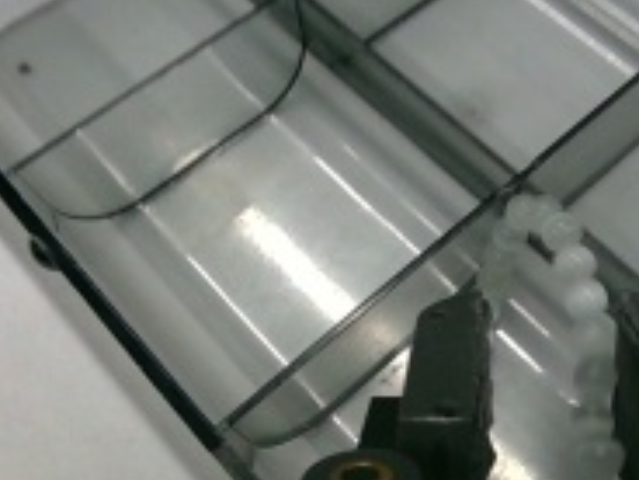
pixel of the grey divider	(585, 158)
dist the point at (213, 53) to the point at (387, 182)	0.050 m.
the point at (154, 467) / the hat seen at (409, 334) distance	Not in view.
